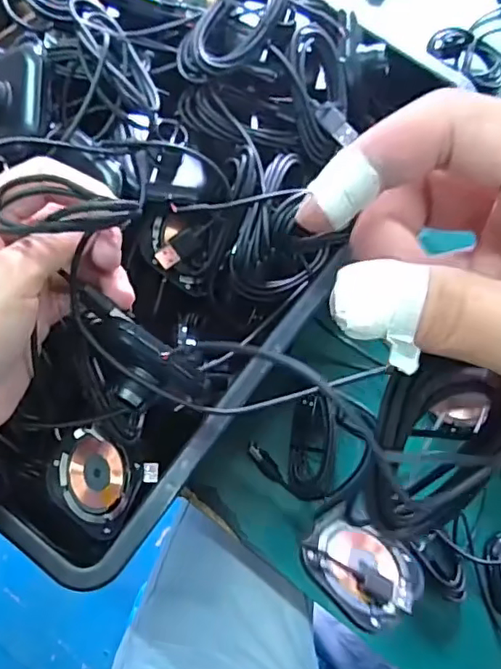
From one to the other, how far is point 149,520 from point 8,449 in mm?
90

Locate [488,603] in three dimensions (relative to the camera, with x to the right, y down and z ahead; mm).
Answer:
(167, 190, 398)

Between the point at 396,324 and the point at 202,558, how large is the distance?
445 millimetres

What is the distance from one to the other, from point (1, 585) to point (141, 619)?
0.71m

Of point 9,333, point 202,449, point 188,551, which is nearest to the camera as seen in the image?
point 9,333

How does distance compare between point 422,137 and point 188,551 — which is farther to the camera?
point 188,551

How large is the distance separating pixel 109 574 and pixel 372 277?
23.8 cm

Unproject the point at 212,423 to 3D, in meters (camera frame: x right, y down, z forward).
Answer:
(-0.022, 0.052, 0.331)

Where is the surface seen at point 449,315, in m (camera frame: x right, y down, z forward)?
(0.046, -0.004, 0.138)

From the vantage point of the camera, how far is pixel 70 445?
0.30 meters

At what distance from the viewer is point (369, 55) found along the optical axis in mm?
407

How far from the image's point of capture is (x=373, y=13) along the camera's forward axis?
59.2 centimetres

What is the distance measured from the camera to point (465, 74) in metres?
0.55

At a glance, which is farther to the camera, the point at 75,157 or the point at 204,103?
the point at 204,103

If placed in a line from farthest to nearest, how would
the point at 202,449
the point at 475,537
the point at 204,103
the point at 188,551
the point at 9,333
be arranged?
the point at 188,551, the point at 475,537, the point at 204,103, the point at 202,449, the point at 9,333

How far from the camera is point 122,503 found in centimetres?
31.5

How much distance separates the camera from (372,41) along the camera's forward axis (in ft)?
1.36

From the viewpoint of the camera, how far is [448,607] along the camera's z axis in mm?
389

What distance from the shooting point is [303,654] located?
20.86 inches

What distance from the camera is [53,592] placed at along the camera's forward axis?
42.49 inches

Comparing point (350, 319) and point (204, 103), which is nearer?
point (350, 319)

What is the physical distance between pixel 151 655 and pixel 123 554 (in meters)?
0.23

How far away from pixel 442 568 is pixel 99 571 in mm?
236
